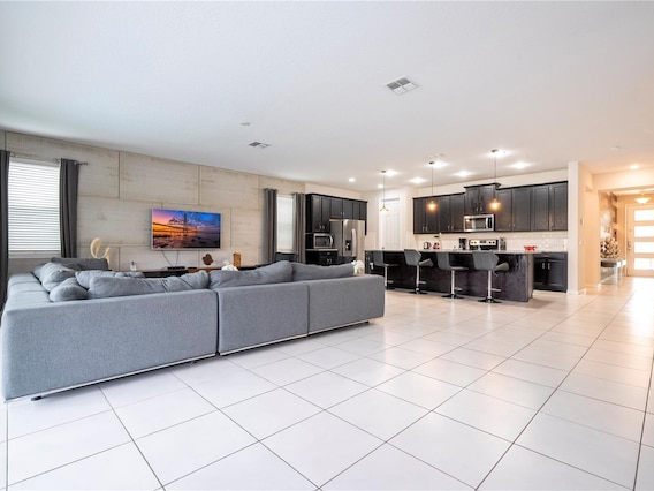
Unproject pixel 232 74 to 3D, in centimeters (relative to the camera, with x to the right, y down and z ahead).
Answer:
(-96, -174, 348)

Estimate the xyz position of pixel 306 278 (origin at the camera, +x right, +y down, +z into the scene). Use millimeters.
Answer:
(-225, 368, 3848)

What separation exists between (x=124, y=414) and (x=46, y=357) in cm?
69

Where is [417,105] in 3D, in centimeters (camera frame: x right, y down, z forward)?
(111, -172, 418)

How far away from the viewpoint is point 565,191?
24.4ft

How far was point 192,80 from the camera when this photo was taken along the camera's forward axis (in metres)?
3.61

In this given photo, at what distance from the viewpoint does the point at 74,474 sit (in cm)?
157

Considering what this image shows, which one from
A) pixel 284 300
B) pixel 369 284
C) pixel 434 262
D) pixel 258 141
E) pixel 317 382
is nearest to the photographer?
pixel 317 382

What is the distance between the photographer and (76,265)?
5176 mm

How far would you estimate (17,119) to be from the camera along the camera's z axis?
188 inches

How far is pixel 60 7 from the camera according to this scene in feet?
8.30

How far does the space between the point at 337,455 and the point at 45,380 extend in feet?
6.59

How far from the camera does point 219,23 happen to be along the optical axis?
268 centimetres

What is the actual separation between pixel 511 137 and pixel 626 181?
490 centimetres

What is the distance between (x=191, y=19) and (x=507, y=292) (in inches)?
247

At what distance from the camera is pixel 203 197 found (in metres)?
7.58

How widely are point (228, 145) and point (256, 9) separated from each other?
3.73m

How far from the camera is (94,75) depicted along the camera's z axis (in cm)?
350

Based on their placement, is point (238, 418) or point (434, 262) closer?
point (238, 418)

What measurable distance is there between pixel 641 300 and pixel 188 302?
7967mm

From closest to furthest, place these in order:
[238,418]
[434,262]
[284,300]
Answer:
[238,418]
[284,300]
[434,262]

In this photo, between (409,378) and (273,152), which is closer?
(409,378)

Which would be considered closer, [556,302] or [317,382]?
[317,382]
